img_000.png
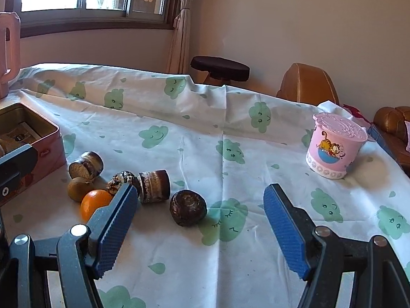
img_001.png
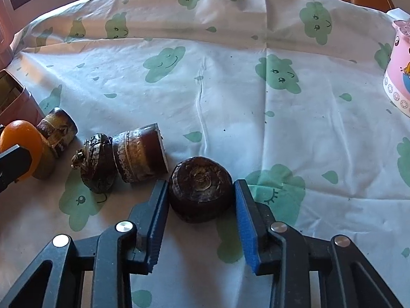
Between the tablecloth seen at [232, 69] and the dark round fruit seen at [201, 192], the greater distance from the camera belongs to the tablecloth.
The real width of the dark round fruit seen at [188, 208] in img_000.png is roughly 36mm.
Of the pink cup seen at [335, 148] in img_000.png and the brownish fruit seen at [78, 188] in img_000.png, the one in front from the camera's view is the brownish fruit.
